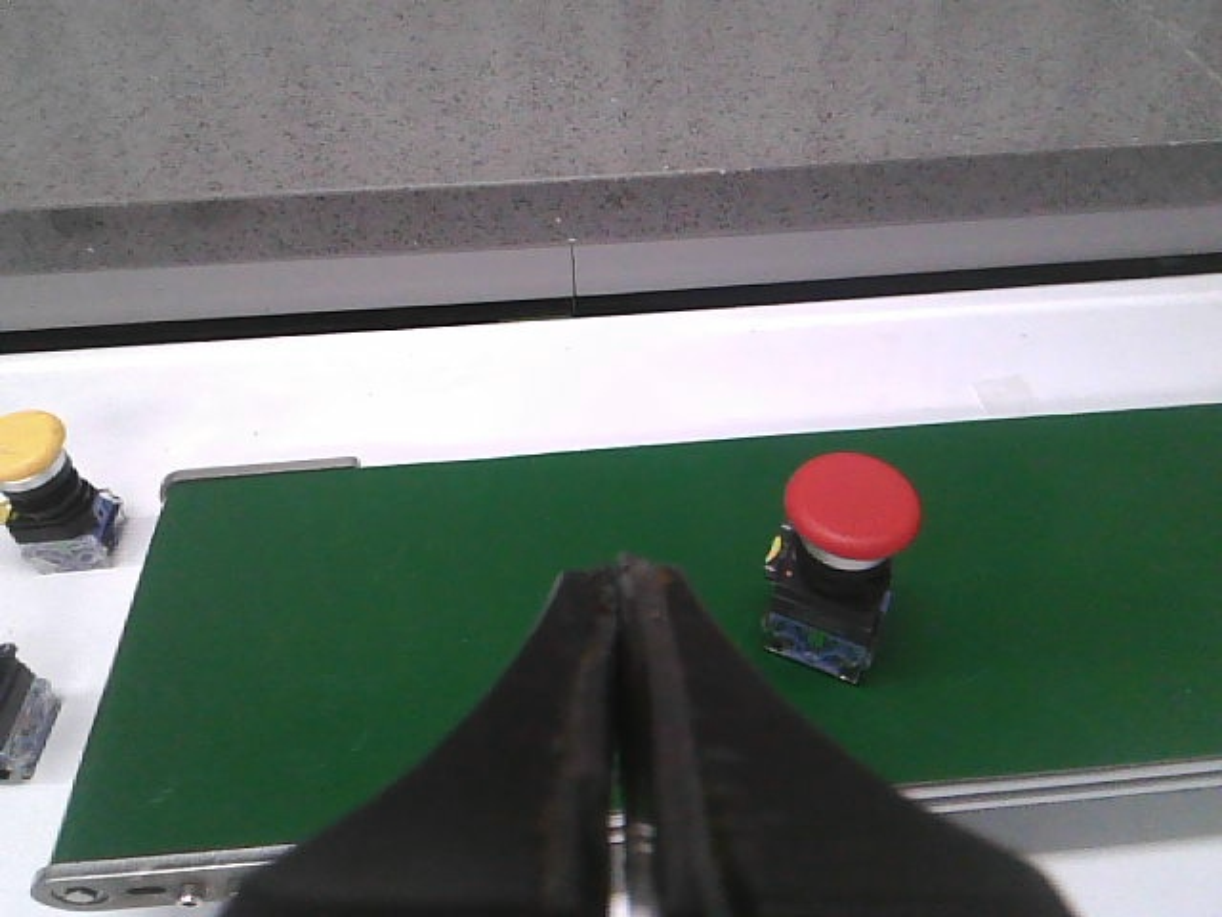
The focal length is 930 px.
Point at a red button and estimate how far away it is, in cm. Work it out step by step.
Pixel: (850, 505)
Edge pixels: (785, 506), (919, 506)
Size in pixels = 919 - 785 = 134 px
Actual size ≈ 3.8 cm
Depth = focal length · actual size / size in pixels = 930 · 3.8 / 134 = 26.4 cm
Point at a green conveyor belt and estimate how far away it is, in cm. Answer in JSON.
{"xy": [325, 616], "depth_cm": 33.8}
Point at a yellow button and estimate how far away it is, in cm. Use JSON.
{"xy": [31, 434], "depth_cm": 39.2}
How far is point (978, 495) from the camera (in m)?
0.369
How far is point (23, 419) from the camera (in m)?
0.397
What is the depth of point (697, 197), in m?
0.495
